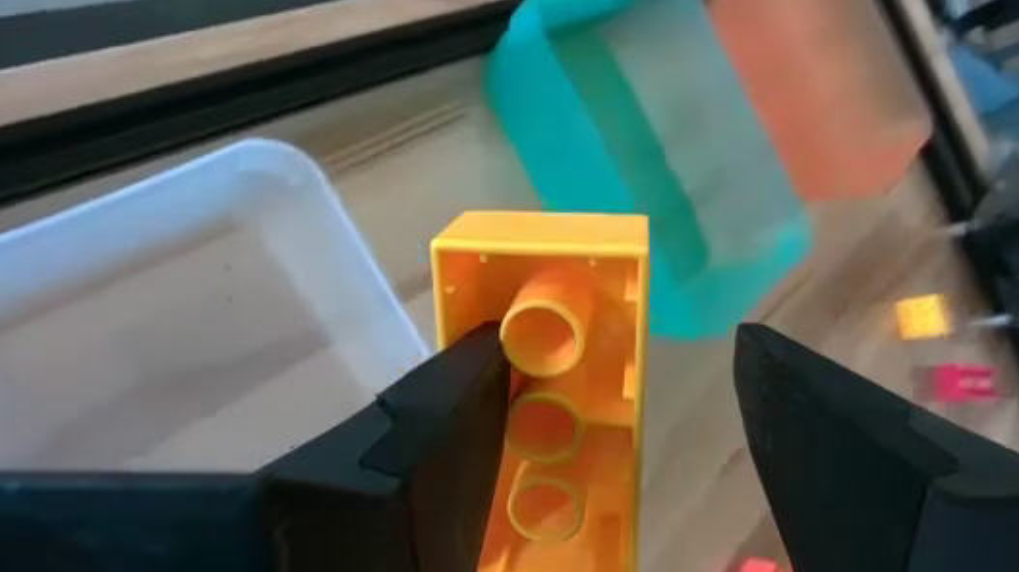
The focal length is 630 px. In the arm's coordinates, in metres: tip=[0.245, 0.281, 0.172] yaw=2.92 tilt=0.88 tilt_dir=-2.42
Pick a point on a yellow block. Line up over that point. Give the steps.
Yellow block: pixel (542, 373)
Going straight down, the gripper lands at: (339, 413)
Gap right in the image ≈ -0.020 m, after correcting for the viewing angle (in raw pixels, the point is right of the landing spot)
Gap up in the image ≈ -0.006 m, after correcting for the viewing angle (in raw pixels, the point is above the landing spot)
Image right, in the arm's axes = (cos(yaw), sin(yaw)) = (cos(2.92), sin(2.92)) = (-0.976, 0.220)
Image up, in the arm's axes = (-sin(yaw), cos(yaw)) = (-0.220, -0.976)
Move = gap right * image right + gap up * image up = -0.020 * (-0.976, 0.220) + (-0.006) * (-0.220, -0.976) = (0.021, 0.001) m
Target = tip + move = (0.245, 0.281) + (0.021, 0.001) = (0.266, 0.282) m
Distance to move = sqrt(0.021^2 + 0.001^2) = 0.021 m
Already lined up (within 0.02 m)? 0.021 >= 0.02, so no
